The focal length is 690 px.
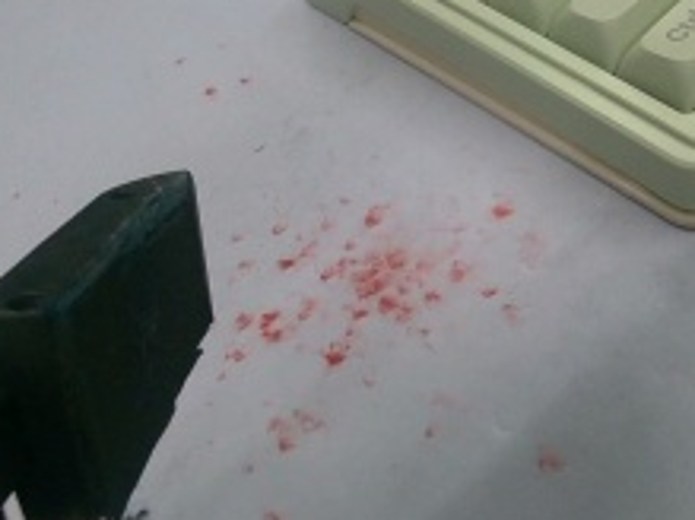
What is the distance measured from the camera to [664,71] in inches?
4.90

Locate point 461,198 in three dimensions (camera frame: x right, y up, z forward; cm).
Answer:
(2.8, 1.5, 16.2)

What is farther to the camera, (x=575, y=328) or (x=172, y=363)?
(x=575, y=328)

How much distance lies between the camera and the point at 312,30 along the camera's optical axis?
0.217 m

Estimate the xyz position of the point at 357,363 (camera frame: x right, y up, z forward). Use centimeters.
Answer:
(0.3, -2.3, 15.2)

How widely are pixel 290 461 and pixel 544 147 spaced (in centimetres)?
9.1

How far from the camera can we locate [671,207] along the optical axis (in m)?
0.134

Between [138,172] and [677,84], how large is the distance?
154 millimetres

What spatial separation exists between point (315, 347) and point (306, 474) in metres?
0.028

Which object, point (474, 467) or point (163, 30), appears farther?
point (163, 30)

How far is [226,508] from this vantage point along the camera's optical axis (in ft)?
0.483

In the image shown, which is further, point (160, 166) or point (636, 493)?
point (160, 166)

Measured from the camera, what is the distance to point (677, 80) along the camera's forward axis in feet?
0.404

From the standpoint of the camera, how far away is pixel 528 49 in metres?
0.146

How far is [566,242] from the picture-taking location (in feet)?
0.477

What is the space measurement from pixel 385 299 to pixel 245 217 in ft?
0.167

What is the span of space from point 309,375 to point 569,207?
6.9 cm

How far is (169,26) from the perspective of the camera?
0.249m

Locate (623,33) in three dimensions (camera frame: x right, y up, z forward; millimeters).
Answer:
(55, 46, 132)

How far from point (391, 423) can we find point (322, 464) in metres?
0.017

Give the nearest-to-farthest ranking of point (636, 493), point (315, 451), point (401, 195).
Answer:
1. point (636, 493)
2. point (315, 451)
3. point (401, 195)

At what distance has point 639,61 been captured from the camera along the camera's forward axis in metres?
0.128

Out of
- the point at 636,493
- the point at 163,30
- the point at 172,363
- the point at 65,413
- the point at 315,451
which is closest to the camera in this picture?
the point at 65,413
